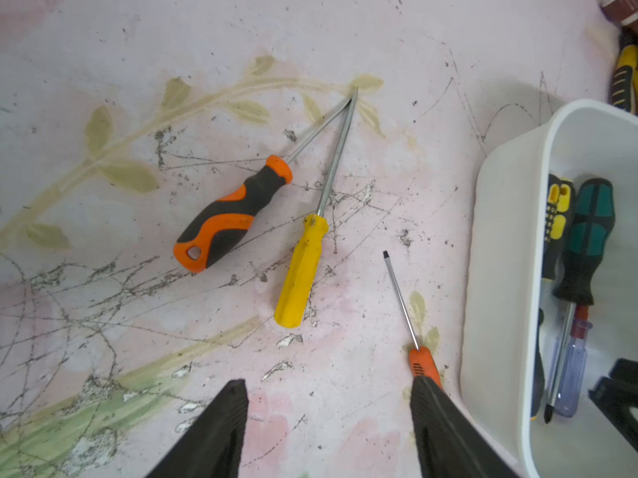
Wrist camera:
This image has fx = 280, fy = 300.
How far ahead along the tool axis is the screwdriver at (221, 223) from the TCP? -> 7.4 cm
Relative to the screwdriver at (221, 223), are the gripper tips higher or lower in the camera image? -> lower
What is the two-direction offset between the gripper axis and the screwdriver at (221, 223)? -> left: 5.8 cm, up: 2.8 cm
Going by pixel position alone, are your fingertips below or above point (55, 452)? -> above
